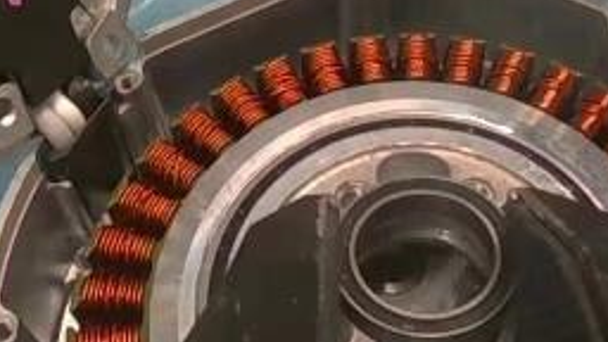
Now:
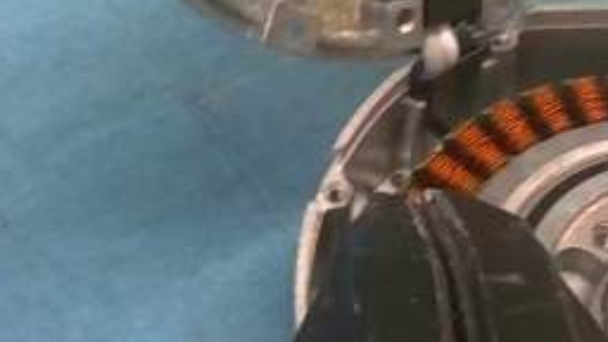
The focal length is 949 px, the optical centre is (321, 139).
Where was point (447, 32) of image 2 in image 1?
[61, 99]
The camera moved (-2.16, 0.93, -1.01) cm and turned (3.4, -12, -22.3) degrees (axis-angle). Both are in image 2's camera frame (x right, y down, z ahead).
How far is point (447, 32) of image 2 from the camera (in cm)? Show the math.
Same point in image 1: (61, 99)
Lens distortion: small
With the camera's turn undone = (61, 99) rotated by (-3.4, 12, 22.3) degrees = (284, 100)
Disparity in x = 284 − 447 = -163 px
Pixels from centre = 284 − 321 = -37 px
Depth = (focal length × move right − pixels from centre × move ahead) ÷ disparity = (949 × (-2.16) − (-37) × (-1.01)) ÷ (-163) = (-2049.84 − 37.37) ÷ (-163) = -2087.21 ÷ (-163) = 12.8 cm
